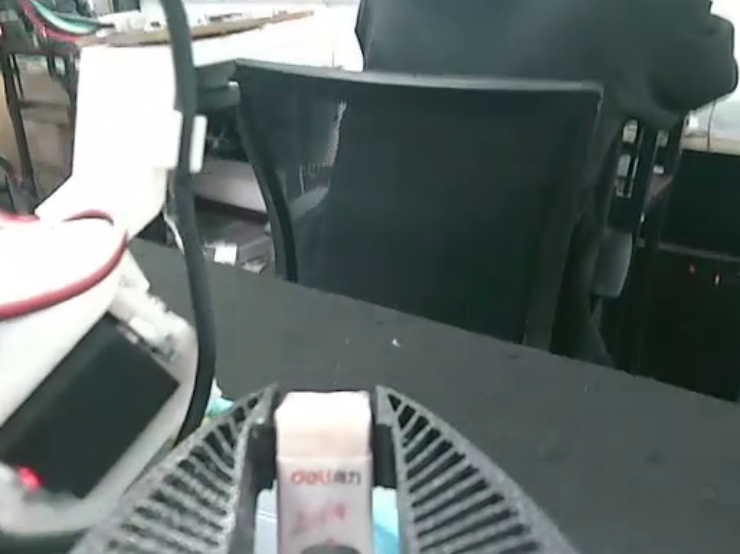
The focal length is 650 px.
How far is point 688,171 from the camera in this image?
149.2cm

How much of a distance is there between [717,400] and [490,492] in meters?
0.392

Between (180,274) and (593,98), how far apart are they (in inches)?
16.72

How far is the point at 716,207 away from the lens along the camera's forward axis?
59.45 inches

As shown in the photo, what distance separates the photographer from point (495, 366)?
458 mm

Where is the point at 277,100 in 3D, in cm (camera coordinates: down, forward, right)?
(-22.3, 82.7, -11.7)

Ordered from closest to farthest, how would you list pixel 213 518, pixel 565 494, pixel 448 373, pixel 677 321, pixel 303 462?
1. pixel 213 518
2. pixel 303 462
3. pixel 565 494
4. pixel 448 373
5. pixel 677 321

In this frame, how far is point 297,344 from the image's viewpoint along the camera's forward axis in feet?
1.592

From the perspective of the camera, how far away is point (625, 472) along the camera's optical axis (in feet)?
1.191

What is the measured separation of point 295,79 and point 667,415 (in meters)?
0.556

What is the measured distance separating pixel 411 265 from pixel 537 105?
24.4 centimetres

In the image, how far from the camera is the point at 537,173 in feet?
2.254

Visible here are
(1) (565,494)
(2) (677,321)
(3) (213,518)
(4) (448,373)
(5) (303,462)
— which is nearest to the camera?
(3) (213,518)

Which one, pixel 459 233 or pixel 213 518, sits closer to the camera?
pixel 213 518

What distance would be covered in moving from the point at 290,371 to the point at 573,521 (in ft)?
0.681

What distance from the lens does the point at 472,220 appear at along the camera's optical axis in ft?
2.433

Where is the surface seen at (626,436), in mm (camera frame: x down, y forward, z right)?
(96, 391, 154)

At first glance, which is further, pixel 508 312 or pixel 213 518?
pixel 508 312

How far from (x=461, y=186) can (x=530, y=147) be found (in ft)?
0.287

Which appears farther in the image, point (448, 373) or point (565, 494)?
point (448, 373)

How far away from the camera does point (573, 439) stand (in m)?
0.388

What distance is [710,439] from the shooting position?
0.388 metres

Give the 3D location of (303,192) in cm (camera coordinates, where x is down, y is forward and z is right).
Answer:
(-11.8, 90.5, -9.3)
